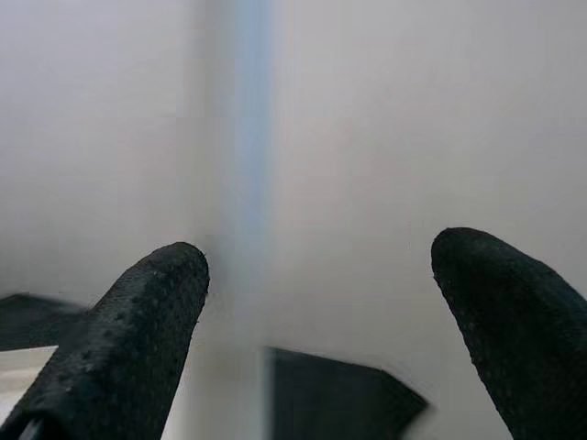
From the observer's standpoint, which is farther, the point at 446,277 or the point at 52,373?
the point at 446,277

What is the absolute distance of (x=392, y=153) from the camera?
0.52 meters

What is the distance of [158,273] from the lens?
7.6cm

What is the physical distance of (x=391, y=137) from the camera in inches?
20.38

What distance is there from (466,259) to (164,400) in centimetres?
7.0

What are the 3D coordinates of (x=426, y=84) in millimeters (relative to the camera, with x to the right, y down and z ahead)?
(175, -182, 497)

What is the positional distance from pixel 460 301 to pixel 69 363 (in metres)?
0.08

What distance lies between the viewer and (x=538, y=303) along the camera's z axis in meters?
0.07

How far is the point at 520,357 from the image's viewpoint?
6.7 cm

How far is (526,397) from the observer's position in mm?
65

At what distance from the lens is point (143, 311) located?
0.07 m

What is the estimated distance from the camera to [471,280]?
8.2 centimetres

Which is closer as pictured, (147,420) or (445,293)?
(147,420)

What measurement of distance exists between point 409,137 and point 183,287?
48.5 cm

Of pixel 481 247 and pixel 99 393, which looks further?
pixel 481 247

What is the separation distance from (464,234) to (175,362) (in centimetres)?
7.4

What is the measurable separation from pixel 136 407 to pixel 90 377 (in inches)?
0.39

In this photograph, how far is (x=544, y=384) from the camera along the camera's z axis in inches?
2.41

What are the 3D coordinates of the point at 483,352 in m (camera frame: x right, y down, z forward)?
(0.039, 0.028, 0.078)

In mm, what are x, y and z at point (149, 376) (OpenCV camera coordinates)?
(-26, 28, 65)
